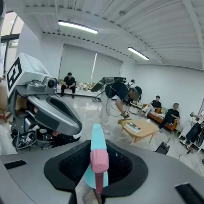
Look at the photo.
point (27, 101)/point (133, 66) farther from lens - point (133, 66)
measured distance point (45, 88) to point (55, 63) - 12.9 feet
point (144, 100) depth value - 12.5 feet
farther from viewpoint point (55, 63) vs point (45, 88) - point (55, 63)
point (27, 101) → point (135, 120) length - 5.6 feet
